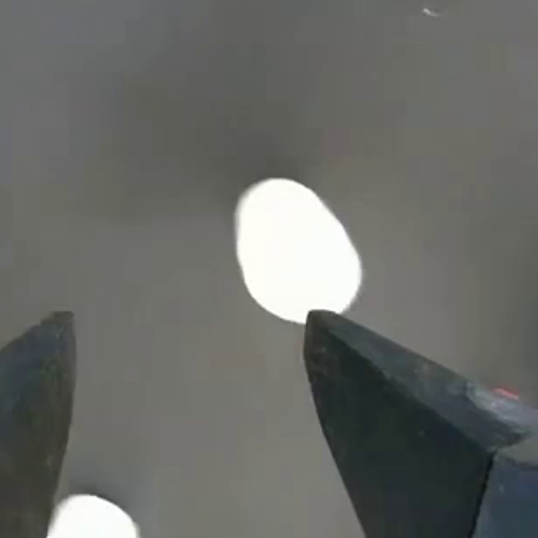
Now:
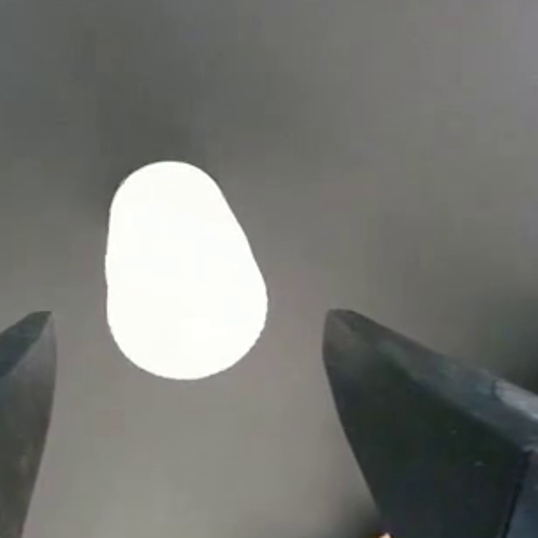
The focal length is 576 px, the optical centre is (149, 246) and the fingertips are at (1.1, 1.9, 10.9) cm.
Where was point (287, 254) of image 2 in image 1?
[382, 238]
